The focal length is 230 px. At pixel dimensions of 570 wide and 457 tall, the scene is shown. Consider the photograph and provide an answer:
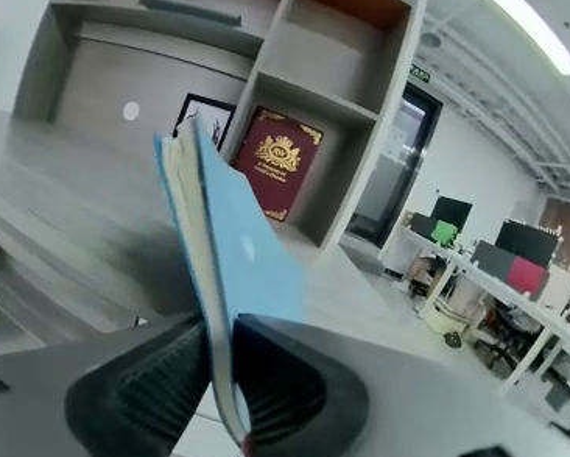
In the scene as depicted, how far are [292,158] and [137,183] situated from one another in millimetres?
323

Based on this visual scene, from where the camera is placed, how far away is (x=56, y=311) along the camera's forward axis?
418 mm

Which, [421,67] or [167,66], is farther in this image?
[421,67]

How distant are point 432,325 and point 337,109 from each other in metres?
2.629

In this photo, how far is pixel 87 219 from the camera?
0.180 meters

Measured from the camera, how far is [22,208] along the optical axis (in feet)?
0.428

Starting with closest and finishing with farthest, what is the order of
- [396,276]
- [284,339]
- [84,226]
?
[284,339]
[84,226]
[396,276]

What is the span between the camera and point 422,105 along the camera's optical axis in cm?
308.8

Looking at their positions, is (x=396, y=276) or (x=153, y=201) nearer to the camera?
(x=153, y=201)

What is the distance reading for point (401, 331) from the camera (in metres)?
0.285

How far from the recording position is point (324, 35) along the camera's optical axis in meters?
0.473

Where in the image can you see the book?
[228,244]

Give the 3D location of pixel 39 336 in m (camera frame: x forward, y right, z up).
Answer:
(0.364, -0.580, -0.295)

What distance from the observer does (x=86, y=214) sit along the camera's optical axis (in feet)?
0.605

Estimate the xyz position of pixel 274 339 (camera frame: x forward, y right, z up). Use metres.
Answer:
(0.090, -0.003, -0.044)

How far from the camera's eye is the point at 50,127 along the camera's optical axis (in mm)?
397

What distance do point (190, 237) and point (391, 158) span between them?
371.4cm
